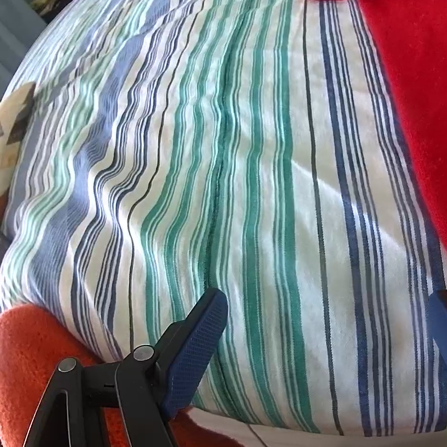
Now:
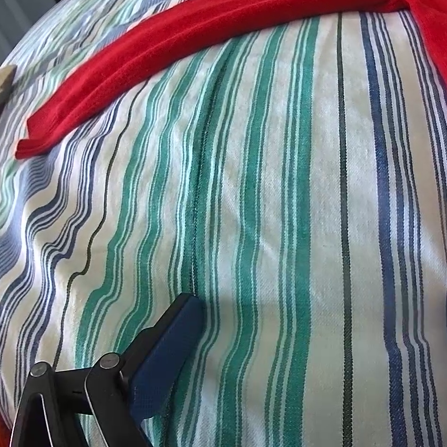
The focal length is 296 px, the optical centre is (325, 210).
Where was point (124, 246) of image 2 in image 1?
[178, 174]
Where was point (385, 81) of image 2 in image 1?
[336, 52]
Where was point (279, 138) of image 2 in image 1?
[271, 96]
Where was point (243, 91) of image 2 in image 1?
[245, 72]
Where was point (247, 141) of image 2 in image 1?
[252, 101]
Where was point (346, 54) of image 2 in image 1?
[310, 39]
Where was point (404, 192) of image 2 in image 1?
[347, 115]
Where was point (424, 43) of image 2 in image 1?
[365, 22]
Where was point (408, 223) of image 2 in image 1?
[350, 131]
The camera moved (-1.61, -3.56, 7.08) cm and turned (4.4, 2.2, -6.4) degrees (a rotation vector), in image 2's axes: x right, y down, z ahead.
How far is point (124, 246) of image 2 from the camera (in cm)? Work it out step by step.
Same point in image 1: (178, 174)
Lens distortion: too large to triangulate
Estimated depth ~ 10.1 cm
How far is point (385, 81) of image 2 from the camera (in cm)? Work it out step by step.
Same point in image 1: (336, 52)
Lens distortion: too large to triangulate
Estimated depth ~ 12.8 cm
